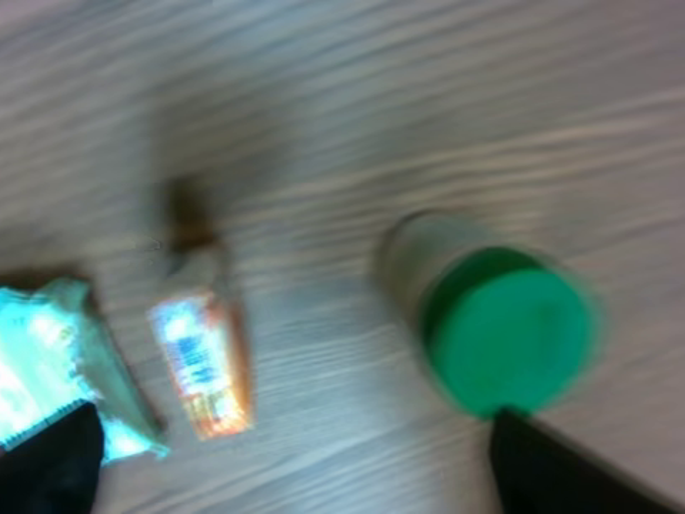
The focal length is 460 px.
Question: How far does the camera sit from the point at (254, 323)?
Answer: Approx. 9.7 inches

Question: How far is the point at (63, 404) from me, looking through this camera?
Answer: Approx. 8.2 inches

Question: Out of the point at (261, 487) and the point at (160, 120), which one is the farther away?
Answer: The point at (261, 487)

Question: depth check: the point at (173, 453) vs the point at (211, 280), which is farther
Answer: The point at (173, 453)

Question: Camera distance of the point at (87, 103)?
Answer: Approx. 7.5 inches

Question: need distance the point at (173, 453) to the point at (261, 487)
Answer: Approx. 2.4 inches

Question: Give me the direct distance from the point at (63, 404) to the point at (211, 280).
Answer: Approx. 3.9 inches

